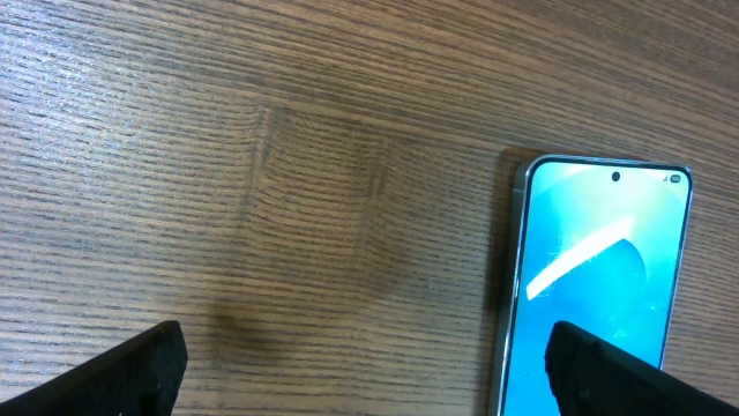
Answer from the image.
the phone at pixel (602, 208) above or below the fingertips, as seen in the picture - above
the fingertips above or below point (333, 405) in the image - above
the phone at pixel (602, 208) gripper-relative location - right: 8 centimeters, up: 1 centimeter, forward: 5 centimeters
